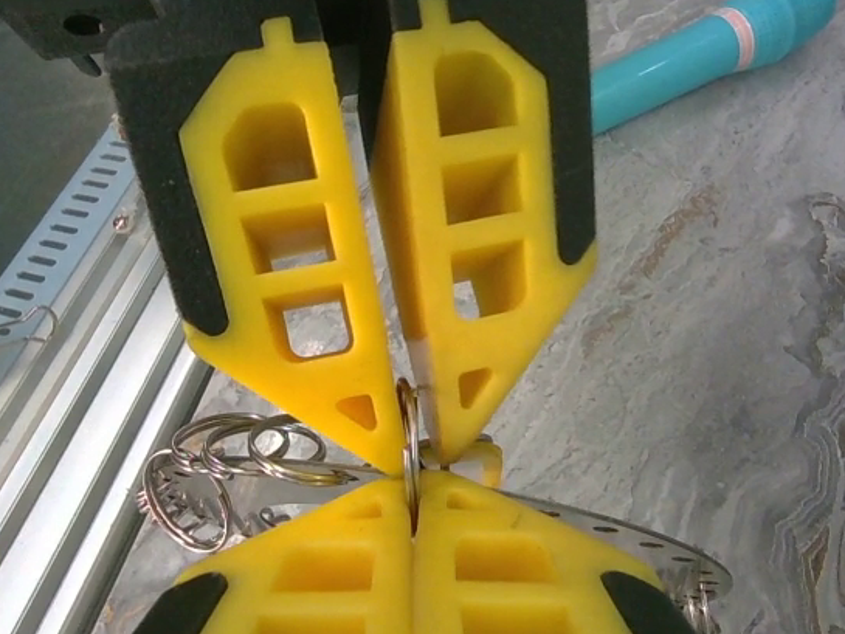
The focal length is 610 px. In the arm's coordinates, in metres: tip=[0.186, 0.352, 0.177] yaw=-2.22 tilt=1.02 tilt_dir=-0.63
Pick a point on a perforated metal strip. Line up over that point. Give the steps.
Perforated metal strip: pixel (82, 211)
Going straight down, the gripper lands at: (426, 604)
Error right in the picture ≈ -0.191 m
Error up in the picture ≈ 0.202 m
Picture right, in the arm's axes = (cos(yaw), sin(yaw)) = (cos(-2.22), sin(-2.22)) = (-0.605, -0.797)
Picture up, in the arm's axes = (-sin(yaw), cos(yaw)) = (0.797, -0.605)
Move = error right × picture right + error up × picture up = -0.191 × (-0.605, -0.797) + 0.202 × (0.797, -0.605) = (0.277, 0.030) m
Target = tip + move = (0.186, 0.352) + (0.277, 0.030) = (0.463, 0.382) m
Length of the move = √(0.277² + 0.030²) = 0.279 m
Lined up to begin with (within 0.02 m)? 0.279 ≥ 0.02, so no
